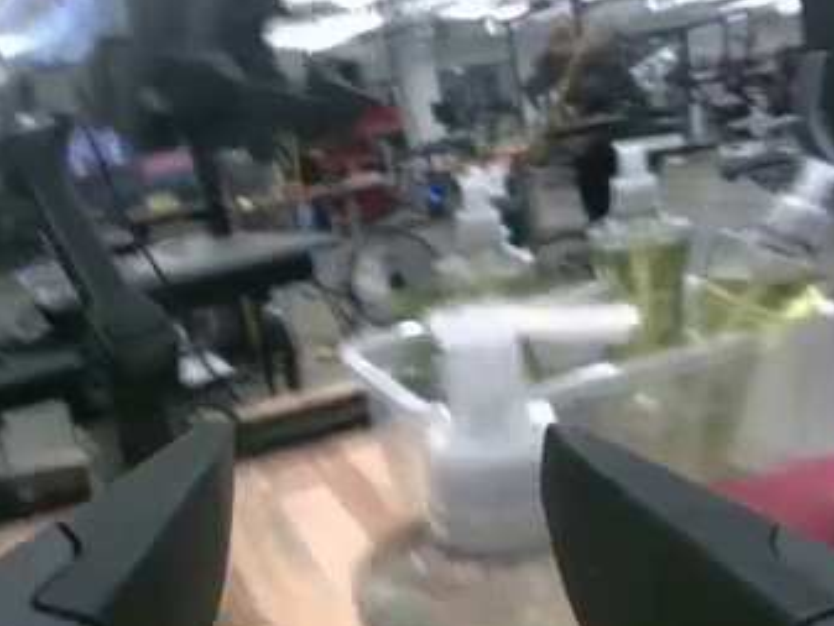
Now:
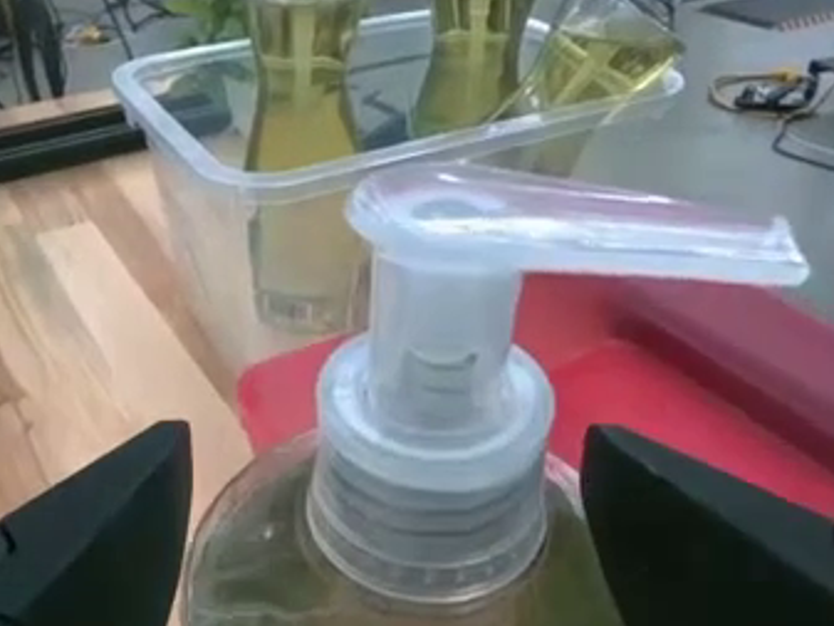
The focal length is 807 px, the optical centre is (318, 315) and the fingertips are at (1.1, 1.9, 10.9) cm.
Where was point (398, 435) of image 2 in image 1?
[466, 447]
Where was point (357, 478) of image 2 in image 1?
[447, 475]
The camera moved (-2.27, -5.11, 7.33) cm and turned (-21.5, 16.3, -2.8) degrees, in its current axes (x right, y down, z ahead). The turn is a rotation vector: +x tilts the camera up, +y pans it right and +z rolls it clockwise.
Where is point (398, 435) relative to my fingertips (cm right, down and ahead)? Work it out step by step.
In image 1: (466, 447)
Lens distortion: small
Corrected for the turn = (466, 447) rotated by (21.5, -16.3, 2.8) degrees = (233, 140)
Shift in y = 140 - 435 = -295 px
Pixels from centre = 140 - 315 = -175 px
Depth = (focal length · move down - pixels from centre · move ahead) / shift = (807 · (-5.11) - (-175) · 7.33) / (-295) = (-4123.77 - (-1282.75)) / (-295) = -2841.02 / (-295) = 9.6 cm
Right of the camera = (x - centre x) · depth / focal length = (398 - 318) · 9.6 / 807 = 1.0 cm
Down from the camera = (y - centre y) · depth / focal length = (435 - 315) · 9.6 / 807 = 1.4 cm
From the fingertips = (right, down, depth) - fingertips = (1.0, 1.4, 9.6) - (1.1, 1.9, 10.9) = (-0.1, -0.5, -1.3) cm
Is that point where the fingertips would close? yes
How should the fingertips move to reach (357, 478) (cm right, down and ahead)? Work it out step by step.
In image 1: (447, 475)
Lens distortion: small
Corrected for the turn = (447, 475) rotated by (21.5, -16.3, 2.8) degrees = (213, 167)
Shift in y = 167 - 478 = -311 px
Pixels from centre = 167 - 315 = -148 px
Depth = (focal length · move down - pixels from centre · move ahead) / shift = (807 · (-5.11) - (-148) · 7.33) / (-311) = (-4123.77 - (-1084.84)) / (-311) = -3038.93 / (-311) = 9.8 cm
Right of the camera = (x - centre x) · depth / focal length = (357 - 318) · 9.8 / 807 = 0.5 cm
Down from the camera = (y - centre y) · depth / focal length = (478 - 315) · 9.8 / 807 = 2.0 cm
From the fingertips = (right, down, depth) - fingertips = (0.5, 2.0, 9.8) - (1.1, 1.9, 10.9) = (-0.6, 0.1, -1.1) cm
Is that point where the fingertips would close? yes
